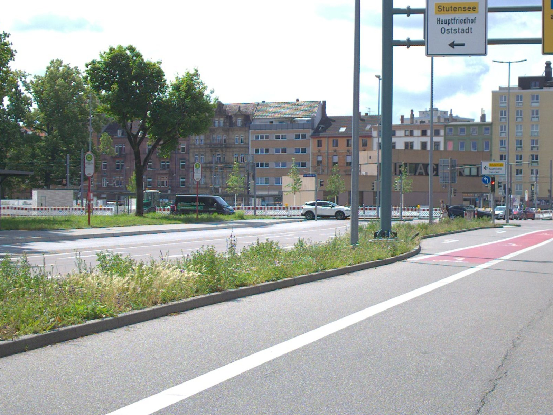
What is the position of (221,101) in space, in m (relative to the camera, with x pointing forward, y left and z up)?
(77.13, 3.61, 6.88)

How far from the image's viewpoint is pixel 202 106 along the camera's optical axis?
75900mm

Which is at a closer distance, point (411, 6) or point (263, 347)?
point (263, 347)

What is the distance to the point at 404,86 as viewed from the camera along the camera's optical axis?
112 feet

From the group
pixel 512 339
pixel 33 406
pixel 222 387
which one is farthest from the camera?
pixel 512 339

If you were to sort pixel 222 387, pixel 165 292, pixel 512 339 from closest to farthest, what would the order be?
pixel 222 387 → pixel 512 339 → pixel 165 292

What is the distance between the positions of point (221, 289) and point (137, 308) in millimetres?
2595

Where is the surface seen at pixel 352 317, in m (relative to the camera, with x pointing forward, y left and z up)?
(14.22, -0.91, -1.31)

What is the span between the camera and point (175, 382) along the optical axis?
8.99 metres

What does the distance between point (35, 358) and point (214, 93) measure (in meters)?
67.5

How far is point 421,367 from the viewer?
10287 millimetres

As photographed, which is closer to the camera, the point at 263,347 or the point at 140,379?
the point at 140,379

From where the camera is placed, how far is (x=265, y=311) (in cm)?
1449

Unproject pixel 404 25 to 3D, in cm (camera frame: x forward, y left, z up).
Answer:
(3402, -367, 519)

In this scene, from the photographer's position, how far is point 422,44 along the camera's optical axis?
33.9 m

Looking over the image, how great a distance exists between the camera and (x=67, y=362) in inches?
388

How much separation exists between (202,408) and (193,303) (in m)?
6.15

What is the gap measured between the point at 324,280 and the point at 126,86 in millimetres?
54231

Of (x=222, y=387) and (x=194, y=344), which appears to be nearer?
(x=222, y=387)

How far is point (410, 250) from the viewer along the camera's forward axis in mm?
29797

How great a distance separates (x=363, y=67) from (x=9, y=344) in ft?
66.1

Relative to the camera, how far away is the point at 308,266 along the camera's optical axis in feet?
66.2

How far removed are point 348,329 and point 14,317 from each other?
3595mm
